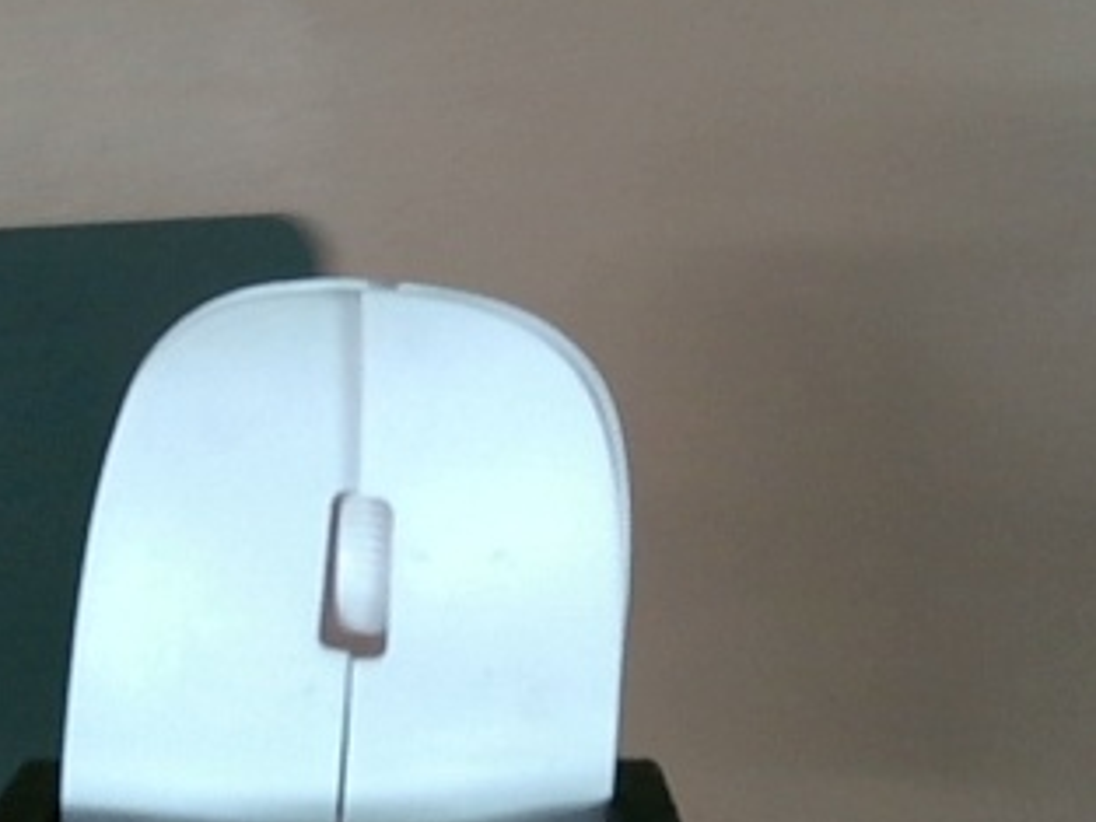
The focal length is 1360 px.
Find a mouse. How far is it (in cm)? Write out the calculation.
Pixel: (351, 606)
Edge pixels: (69, 716), (613, 759)
Span in the image = sqrt((613 - 69)^2 + (759 - 716)^2) = 546 px
True span ≈ 5.8 cm
Distance = focal length * true span / span in the image = 1360 * 5.8 / 546 = 14.4 cm
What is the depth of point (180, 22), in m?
0.301
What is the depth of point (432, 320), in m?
0.144
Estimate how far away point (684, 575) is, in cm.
30.3
